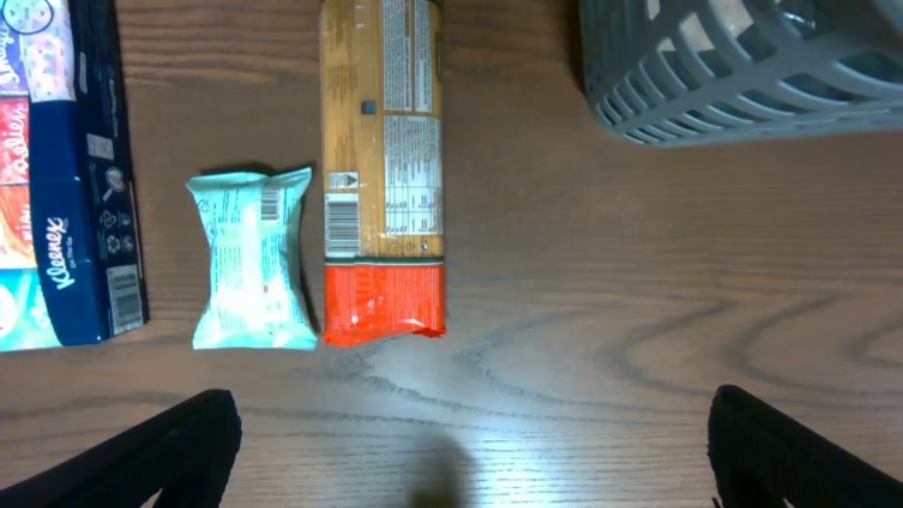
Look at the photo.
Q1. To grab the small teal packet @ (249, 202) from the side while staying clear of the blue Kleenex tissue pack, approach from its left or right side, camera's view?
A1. right

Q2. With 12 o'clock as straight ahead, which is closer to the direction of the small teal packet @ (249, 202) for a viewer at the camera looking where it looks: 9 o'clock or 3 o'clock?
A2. 9 o'clock

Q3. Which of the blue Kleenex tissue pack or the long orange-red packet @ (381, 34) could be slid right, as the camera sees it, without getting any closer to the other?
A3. the long orange-red packet

